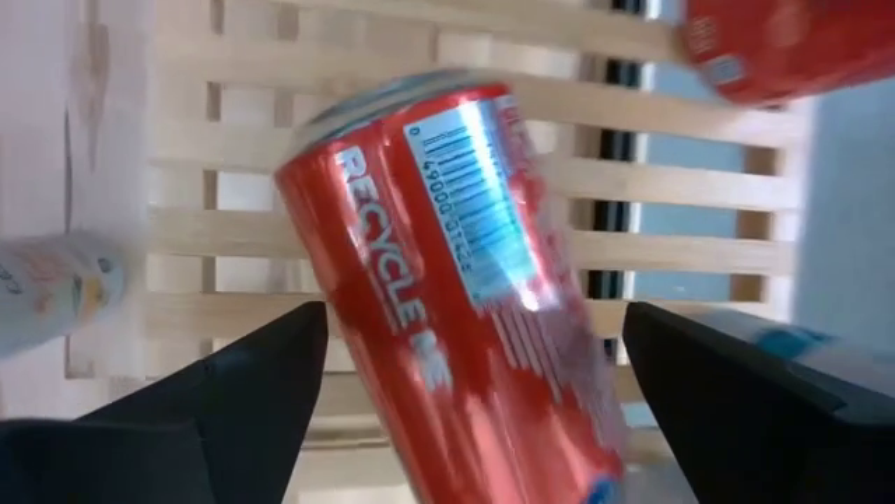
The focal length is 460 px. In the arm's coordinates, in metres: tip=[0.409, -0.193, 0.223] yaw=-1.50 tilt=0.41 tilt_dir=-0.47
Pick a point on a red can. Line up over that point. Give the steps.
Red can: pixel (462, 266)
Going straight down, the gripper lands at: (489, 324)
Error right in the image ≈ -0.011 m
Error up in the image ≈ 0.015 m
Image right, in the arm's axes = (cos(yaw), sin(yaw)) = (cos(-1.50), sin(-1.50)) = (0.071, -0.997)
Image up, in the arm's axes = (-sin(yaw), cos(yaw)) = (0.997, 0.071)
Move = error right × image right + error up × image up = -0.011 × (0.071, -0.997) + 0.015 × (0.997, 0.071) = (0.014, 0.012) m
New position = tip + move = (0.409, -0.193) + (0.014, 0.012) = (0.423, -0.181) m
Distance to move = √(0.014² + 0.012²) = 0.018 m
Lined up before moving (within 0.02 m)? 0.018 < 0.02, so yes
